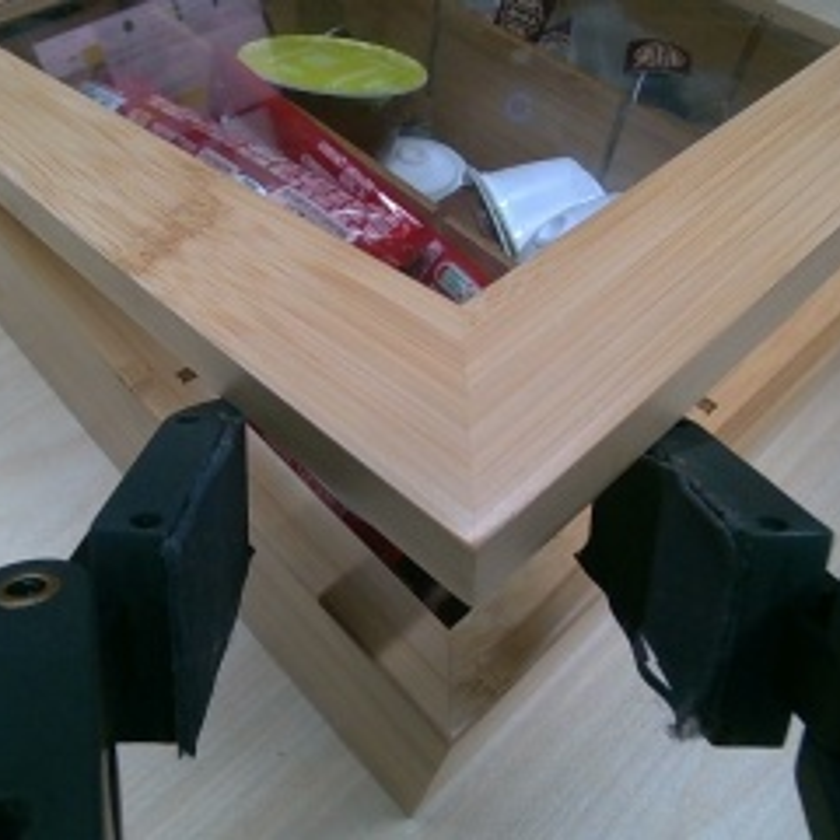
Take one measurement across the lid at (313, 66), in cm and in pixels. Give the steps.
Real span ≈ 4.9 cm
Endpoints: (246, 66), (418, 66)
Span in the image = 418 - 246 = 172 px
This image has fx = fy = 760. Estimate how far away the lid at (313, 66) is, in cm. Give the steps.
Depth = focal length · real span / span in the image = 760 · 4.9 / 172 = 21.7 cm
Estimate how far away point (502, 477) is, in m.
0.07
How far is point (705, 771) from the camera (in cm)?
17.3
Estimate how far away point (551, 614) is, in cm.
11.9
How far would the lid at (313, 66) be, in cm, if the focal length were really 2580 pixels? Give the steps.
Depth = focal length · real span / span in the image = 2580 · 4.9 / 172 = 73.5 cm
